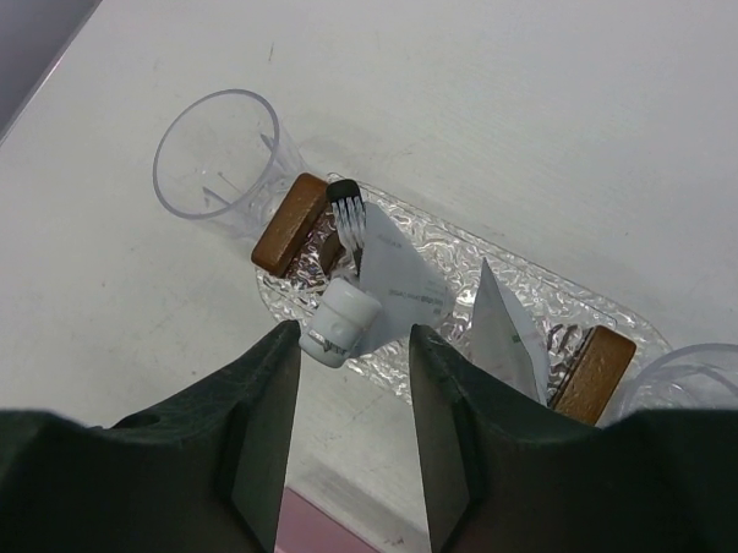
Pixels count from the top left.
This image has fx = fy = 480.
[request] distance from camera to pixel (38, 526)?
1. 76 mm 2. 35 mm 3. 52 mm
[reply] 2.
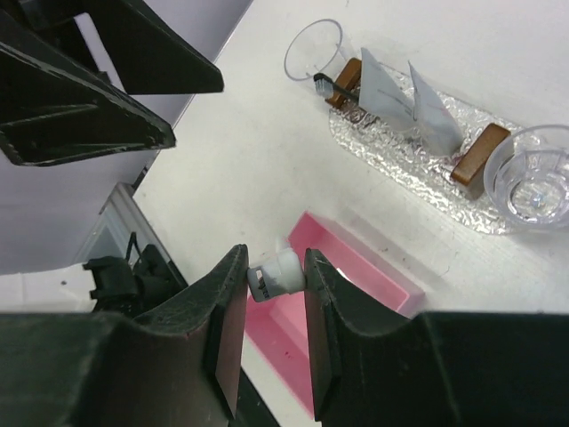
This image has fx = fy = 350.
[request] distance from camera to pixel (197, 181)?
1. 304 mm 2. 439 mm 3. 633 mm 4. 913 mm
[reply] 3.
